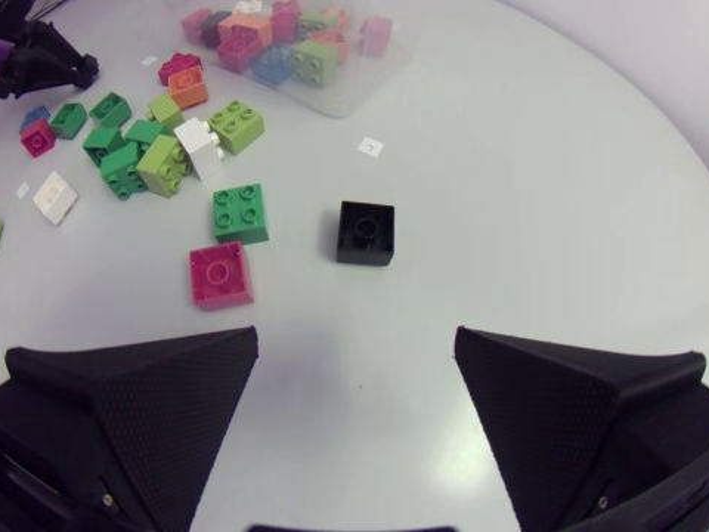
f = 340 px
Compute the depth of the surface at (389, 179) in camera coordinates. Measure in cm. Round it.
23 cm
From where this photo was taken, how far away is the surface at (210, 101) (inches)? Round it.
10 in
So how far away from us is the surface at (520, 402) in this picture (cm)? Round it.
7 cm
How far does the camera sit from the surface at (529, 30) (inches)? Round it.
14 in
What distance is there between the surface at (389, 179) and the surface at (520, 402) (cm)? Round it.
19 cm
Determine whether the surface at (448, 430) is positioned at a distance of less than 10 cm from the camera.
No
